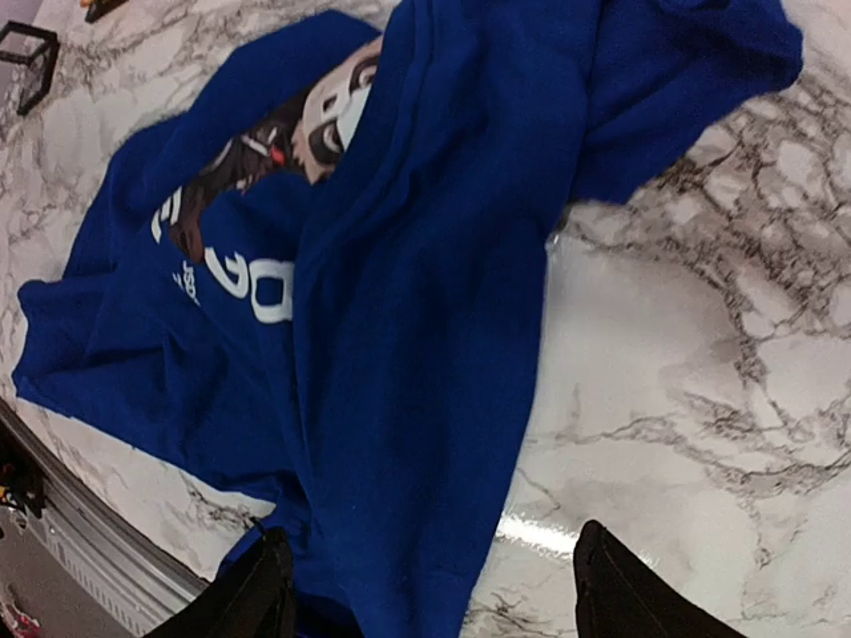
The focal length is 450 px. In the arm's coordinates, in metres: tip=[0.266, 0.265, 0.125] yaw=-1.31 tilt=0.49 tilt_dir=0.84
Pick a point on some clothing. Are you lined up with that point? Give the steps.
Clothing: pixel (335, 368)
Where the gripper would land: (496, 430)
Offset right in the image ≈ -0.064 m
Offset up in the image ≈ 0.028 m
Image right, in the arm's axes = (cos(yaw), sin(yaw)) = (cos(-1.31), sin(-1.31)) = (0.258, -0.966)
Image up, in the arm's axes = (-sin(yaw), cos(yaw)) = (0.966, 0.258)
Move = offset right * image right + offset up * image up = -0.064 * (0.258, -0.966) + 0.028 * (0.966, 0.258) = (0.011, 0.069) m
New position = tip + move = (0.266, 0.265) + (0.011, 0.069) = (0.277, 0.334) m
Distance to move = sqrt(0.011^2 + 0.069^2) = 0.070 m
Lined up (within 0.02 m)? 0.070 >= 0.02, so no
